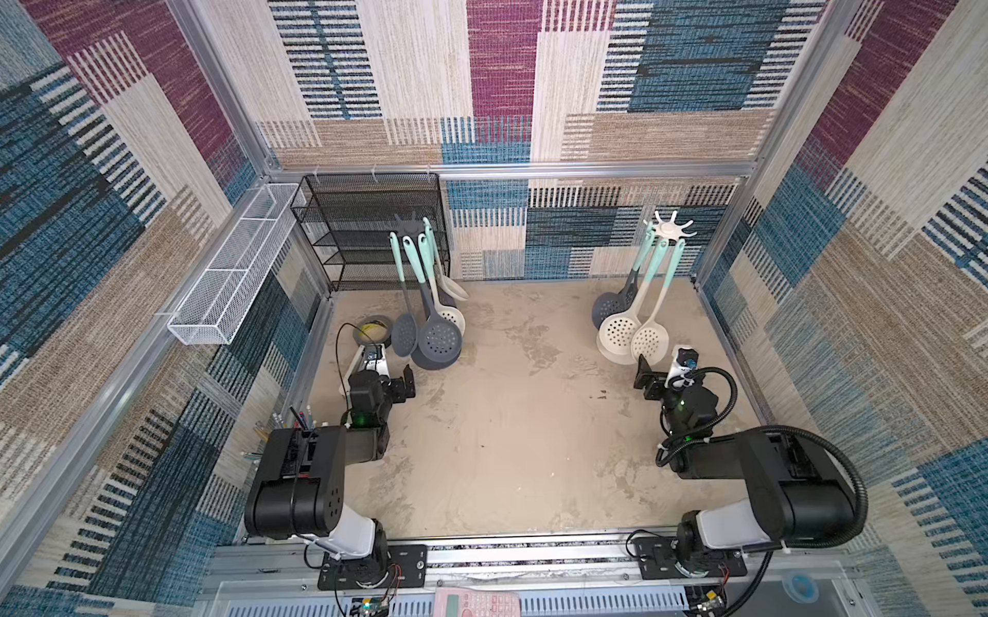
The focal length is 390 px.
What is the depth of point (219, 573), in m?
0.764
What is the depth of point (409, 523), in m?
0.805
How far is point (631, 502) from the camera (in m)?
0.826
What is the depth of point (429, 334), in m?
0.920
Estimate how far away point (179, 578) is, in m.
0.690
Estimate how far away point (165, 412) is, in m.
0.664
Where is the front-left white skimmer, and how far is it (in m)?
(450, 318), 0.954 m
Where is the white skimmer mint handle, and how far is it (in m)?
(454, 289), 1.065 m
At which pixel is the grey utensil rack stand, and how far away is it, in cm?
(410, 228), 76.2 cm
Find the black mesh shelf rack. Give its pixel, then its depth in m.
(349, 217), 1.082 m
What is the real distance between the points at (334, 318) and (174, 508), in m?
0.590
